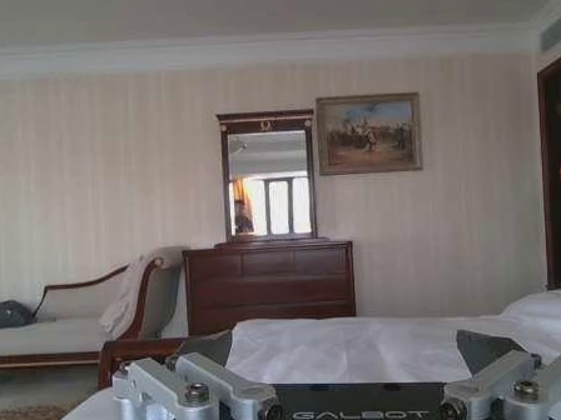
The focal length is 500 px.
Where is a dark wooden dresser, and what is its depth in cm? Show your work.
Pixel: (298, 278)
Opposite edges: (187, 291), (352, 280)
Size in pixels = √((352 − 187)² + (291 − 280)²) = 165 px
Actual size ≈ 112.4 cm
Distance = focal length × actual size / size in pixels = 500 × 112.4 / 165 = 340.6 cm
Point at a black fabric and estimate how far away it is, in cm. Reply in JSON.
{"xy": [9, 314], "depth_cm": 347.3}
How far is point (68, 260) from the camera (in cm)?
379.9
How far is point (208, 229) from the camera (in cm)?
382.0
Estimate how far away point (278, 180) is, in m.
3.792
